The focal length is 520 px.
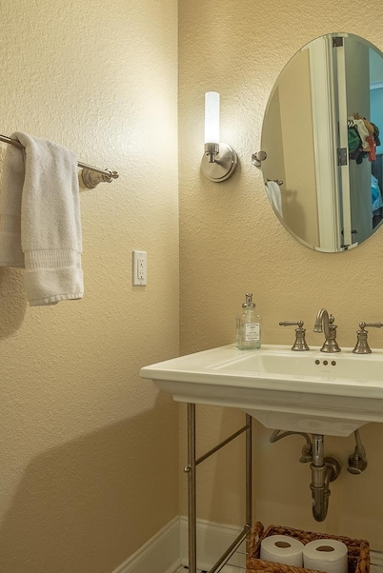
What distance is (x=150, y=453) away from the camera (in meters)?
1.75

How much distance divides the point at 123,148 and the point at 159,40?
1.56ft

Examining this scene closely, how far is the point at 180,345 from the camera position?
1.92 meters

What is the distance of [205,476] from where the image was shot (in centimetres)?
189

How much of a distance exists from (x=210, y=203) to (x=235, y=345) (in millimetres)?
510

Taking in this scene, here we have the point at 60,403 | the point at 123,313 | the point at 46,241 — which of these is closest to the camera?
the point at 46,241

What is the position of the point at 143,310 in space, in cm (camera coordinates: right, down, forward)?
(-16, 8, 170)

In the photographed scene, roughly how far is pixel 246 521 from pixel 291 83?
149 centimetres

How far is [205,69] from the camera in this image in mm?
1826

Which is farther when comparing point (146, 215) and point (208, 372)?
point (146, 215)

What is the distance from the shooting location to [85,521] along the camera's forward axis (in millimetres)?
1449

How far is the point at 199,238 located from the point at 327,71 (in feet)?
2.31

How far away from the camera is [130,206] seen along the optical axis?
5.32ft

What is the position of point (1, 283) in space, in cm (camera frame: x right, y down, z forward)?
(-42, -1, 116)

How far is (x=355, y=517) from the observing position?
1.63m

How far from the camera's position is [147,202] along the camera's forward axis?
1706 millimetres

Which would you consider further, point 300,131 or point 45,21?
point 300,131

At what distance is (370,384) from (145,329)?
86 centimetres

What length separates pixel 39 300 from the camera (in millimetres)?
1072

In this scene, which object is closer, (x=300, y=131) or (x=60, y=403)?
(x=60, y=403)

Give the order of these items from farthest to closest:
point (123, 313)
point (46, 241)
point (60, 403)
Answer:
point (123, 313) → point (60, 403) → point (46, 241)

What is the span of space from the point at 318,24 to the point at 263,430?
53.7 inches

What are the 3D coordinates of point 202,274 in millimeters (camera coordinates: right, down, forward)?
(41, -44, 1856)
